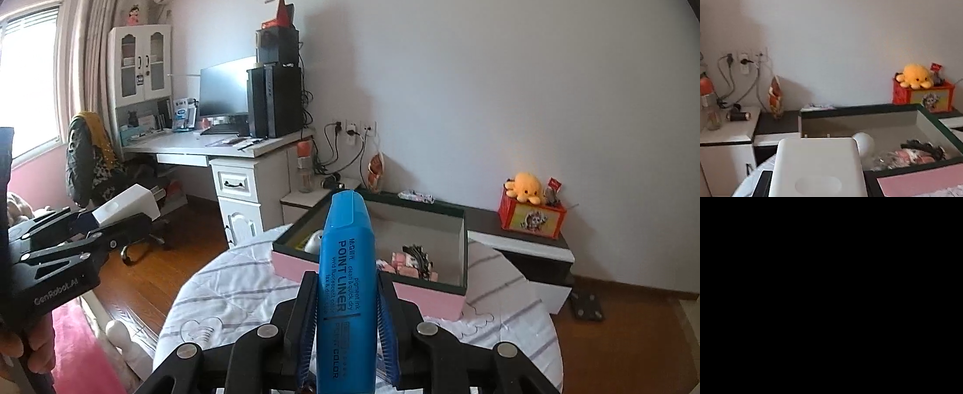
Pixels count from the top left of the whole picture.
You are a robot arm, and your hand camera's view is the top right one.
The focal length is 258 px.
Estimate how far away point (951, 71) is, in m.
1.49
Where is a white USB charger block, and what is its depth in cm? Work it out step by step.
Pixel: (819, 196)
Opposite edges: (769, 194), (867, 193)
Apparent span = √((867 - 769)² + (194 - 193)²) = 98 px
Physical span ≈ 3.7 cm
Depth = focal length · physical span / apparent span = 258 · 3.7 / 98 = 9.7 cm
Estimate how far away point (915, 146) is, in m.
0.42
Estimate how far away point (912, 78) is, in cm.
129.7
